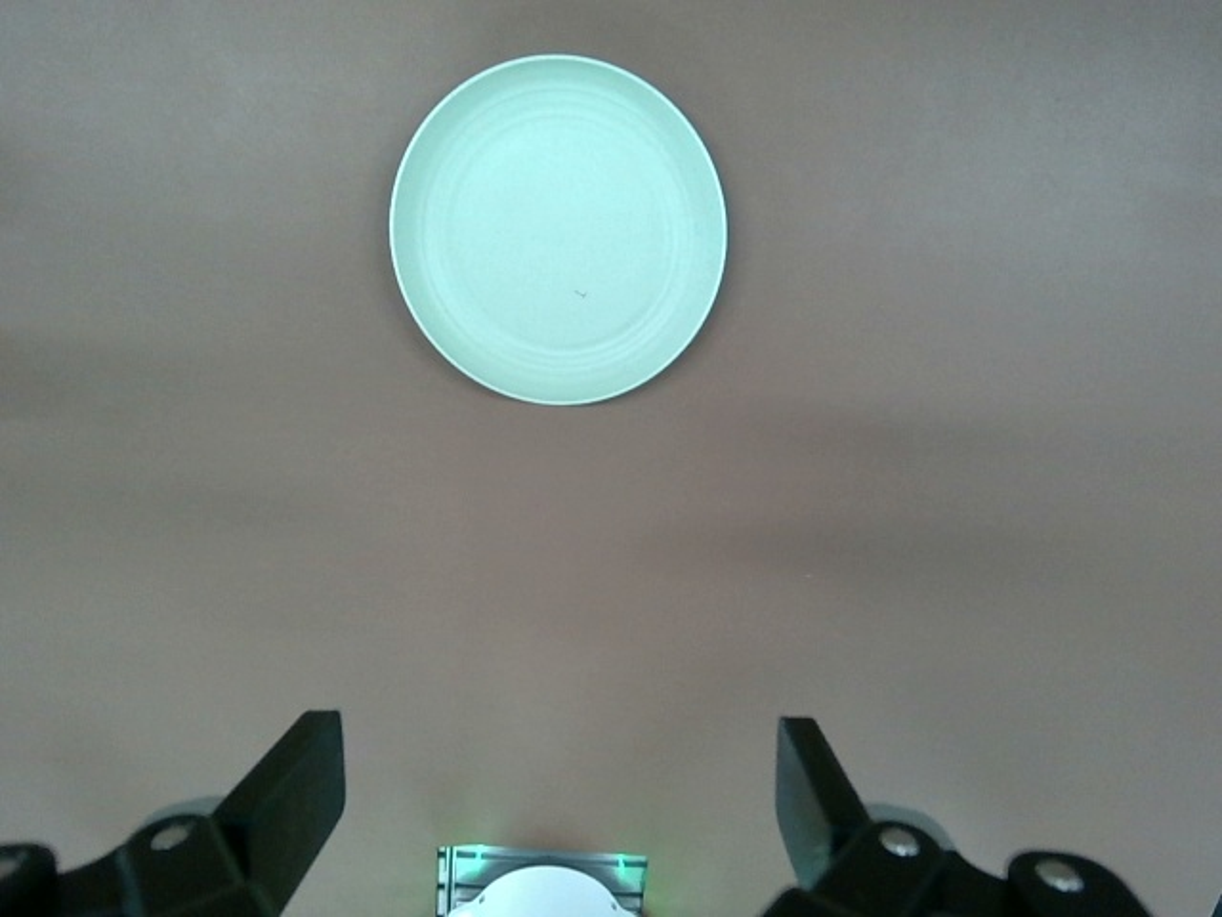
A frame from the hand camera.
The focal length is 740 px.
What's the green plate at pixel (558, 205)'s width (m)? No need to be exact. About 0.23 metres across.
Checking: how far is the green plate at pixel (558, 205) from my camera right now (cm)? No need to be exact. It's roughly 51 centimetres from the lens.
